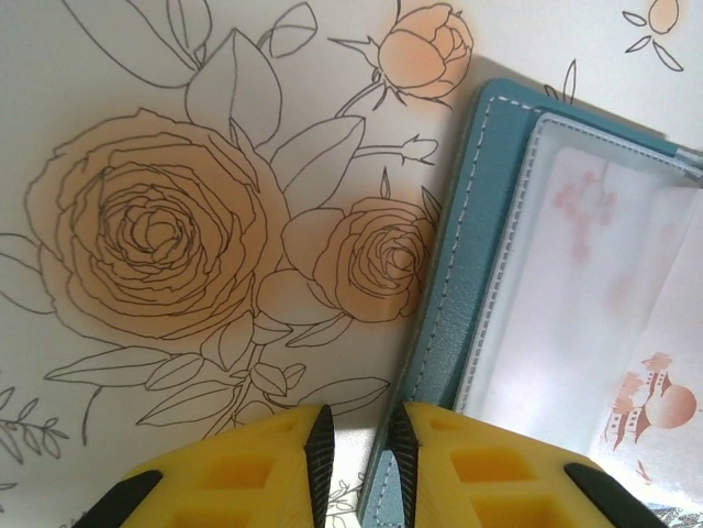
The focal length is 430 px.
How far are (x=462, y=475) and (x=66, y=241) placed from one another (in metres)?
0.073

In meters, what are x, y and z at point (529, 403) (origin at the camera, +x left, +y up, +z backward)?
(-0.044, -0.035, -0.108)

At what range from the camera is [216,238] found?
76mm

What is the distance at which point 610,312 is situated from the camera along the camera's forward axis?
0.106 meters

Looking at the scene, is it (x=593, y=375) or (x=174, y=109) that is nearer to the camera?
(x=174, y=109)

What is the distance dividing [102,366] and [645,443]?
14.9 centimetres

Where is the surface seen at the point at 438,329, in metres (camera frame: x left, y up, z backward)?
(-0.018, -0.014, -0.094)

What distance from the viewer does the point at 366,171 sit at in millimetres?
81

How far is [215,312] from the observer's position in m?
0.079

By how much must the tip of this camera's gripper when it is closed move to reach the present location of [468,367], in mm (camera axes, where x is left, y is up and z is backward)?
(-24, 11, -5)

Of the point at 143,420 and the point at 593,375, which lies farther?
the point at 593,375

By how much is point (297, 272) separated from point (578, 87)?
7.2cm

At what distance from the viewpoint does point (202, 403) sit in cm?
8.3

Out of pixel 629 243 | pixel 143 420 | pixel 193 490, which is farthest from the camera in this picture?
pixel 629 243

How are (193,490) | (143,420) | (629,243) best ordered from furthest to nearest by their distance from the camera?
1. (629,243)
2. (143,420)
3. (193,490)

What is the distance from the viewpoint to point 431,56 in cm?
7.9

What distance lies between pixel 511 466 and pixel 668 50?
9.7 cm

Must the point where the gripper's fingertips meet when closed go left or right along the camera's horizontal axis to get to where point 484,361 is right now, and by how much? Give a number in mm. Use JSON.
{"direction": "right", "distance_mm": 28}

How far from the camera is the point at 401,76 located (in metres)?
0.078

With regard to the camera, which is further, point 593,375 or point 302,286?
point 593,375

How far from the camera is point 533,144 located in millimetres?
87

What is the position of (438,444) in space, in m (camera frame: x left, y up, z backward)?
(-0.014, -0.030, -0.070)

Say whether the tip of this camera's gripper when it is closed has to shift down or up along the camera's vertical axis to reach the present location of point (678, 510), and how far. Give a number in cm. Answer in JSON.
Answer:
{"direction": "down", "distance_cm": 5.1}

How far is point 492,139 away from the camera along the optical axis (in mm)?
85

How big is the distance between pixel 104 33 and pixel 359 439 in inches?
3.53

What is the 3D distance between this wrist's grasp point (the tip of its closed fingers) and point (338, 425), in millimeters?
6

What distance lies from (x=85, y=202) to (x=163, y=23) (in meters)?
0.030
